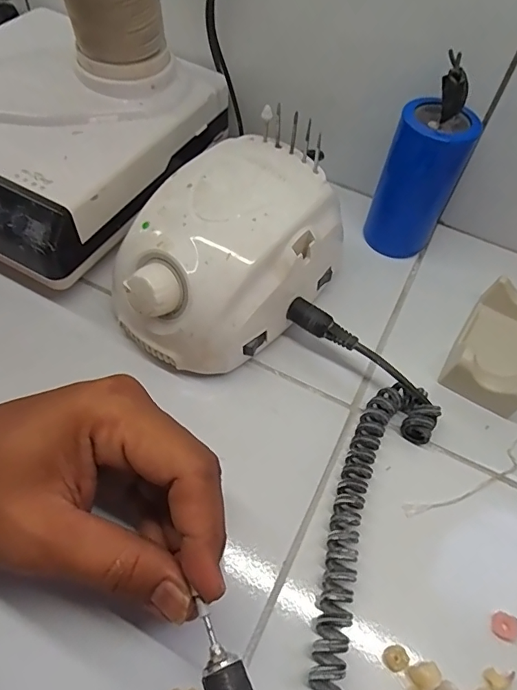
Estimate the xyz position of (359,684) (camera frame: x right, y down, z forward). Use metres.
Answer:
(0.045, 0.151, 0.212)

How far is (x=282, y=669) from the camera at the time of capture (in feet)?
0.71

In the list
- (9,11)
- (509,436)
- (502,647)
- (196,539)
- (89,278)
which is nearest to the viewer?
(196,539)

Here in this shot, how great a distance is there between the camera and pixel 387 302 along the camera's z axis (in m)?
0.34

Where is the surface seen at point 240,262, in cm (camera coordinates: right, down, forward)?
(-1.0, -4.6, 25.7)

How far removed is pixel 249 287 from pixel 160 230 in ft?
0.20

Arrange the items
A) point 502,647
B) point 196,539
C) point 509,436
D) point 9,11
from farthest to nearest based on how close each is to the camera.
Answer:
point 9,11 → point 509,436 → point 502,647 → point 196,539

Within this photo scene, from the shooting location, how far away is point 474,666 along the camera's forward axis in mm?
221

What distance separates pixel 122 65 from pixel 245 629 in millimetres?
340

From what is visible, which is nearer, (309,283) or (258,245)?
(258,245)

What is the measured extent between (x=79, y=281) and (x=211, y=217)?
4.66 inches

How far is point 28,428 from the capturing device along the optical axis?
193mm

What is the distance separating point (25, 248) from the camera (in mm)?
284

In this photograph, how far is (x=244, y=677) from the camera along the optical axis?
0.569 ft

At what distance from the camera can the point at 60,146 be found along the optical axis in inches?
12.15

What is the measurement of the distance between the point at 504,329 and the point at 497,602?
0.17 meters

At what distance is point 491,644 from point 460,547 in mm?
43

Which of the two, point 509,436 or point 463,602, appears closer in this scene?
point 463,602

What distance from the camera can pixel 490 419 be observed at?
0.29 m

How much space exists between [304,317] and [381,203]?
12.1cm

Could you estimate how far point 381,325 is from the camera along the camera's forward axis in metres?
0.33

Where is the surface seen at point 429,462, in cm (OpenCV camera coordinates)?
(10.0, 6.8, 27.6)

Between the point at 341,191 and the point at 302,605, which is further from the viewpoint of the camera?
the point at 341,191
